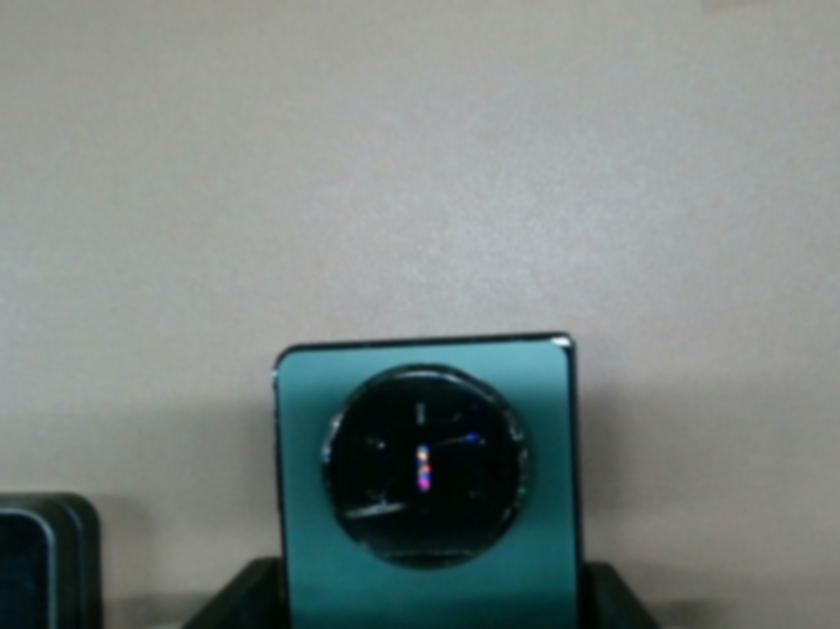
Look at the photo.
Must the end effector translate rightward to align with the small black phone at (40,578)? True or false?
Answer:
False.
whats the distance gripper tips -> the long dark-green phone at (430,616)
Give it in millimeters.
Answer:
39 millimeters.
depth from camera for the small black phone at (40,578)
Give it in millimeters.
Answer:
130 millimeters.
